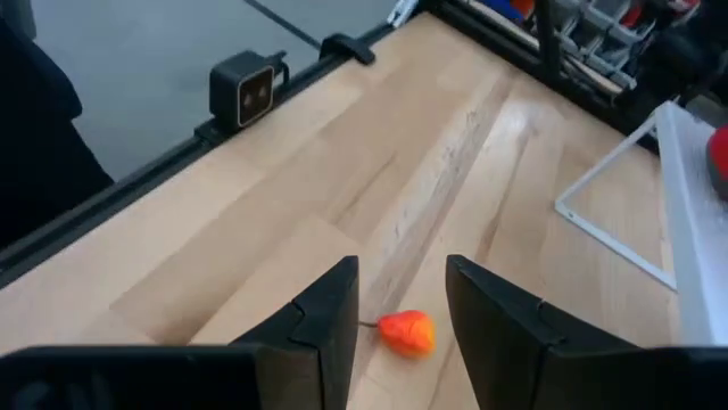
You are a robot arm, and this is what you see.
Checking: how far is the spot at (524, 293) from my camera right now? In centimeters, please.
Around 7.8 centimeters.
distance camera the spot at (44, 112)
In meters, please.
Around 0.571 meters.
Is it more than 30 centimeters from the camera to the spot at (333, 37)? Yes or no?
yes
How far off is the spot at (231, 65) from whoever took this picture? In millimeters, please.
Around 269 millimeters.
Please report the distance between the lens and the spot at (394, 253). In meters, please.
The depth is 0.284 meters.
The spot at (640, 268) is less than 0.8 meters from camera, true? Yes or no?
yes
